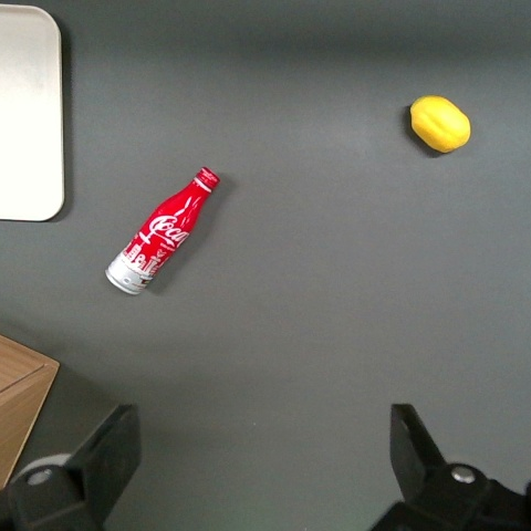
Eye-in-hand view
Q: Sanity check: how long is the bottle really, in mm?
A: 184 mm.
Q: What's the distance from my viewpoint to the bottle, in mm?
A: 522 mm.
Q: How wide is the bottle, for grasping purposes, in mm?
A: 48 mm.
